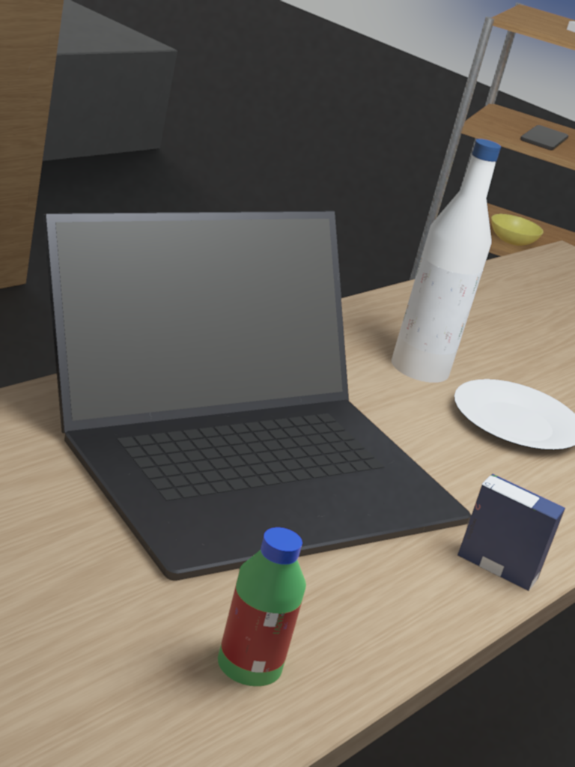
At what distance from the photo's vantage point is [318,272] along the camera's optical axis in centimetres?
143.0

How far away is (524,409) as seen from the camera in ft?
5.082

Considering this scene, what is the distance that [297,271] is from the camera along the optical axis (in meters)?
1.414

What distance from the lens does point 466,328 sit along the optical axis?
1744mm

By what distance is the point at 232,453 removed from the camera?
50.64 inches

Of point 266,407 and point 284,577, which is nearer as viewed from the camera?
point 284,577

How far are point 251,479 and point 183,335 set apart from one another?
183 millimetres

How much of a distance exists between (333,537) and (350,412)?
0.847ft

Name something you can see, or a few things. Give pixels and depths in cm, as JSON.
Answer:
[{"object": "box", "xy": [510, 531], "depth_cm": 119.6}, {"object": "laptop", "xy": [222, 387], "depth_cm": 135.7}]

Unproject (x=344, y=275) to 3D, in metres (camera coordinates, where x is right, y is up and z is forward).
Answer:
(0.165, 0.312, 3.604)

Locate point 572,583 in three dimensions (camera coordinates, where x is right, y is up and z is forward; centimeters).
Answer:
(28.2, -19.8, 123.6)

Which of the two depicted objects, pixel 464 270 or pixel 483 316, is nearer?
pixel 464 270

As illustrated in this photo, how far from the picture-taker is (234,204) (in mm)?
3924

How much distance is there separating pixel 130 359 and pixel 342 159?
134.52 inches

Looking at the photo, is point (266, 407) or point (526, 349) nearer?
point (266, 407)

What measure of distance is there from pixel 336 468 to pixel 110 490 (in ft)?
0.830

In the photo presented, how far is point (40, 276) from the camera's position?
3.151 meters

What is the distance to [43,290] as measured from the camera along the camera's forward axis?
3.083 m
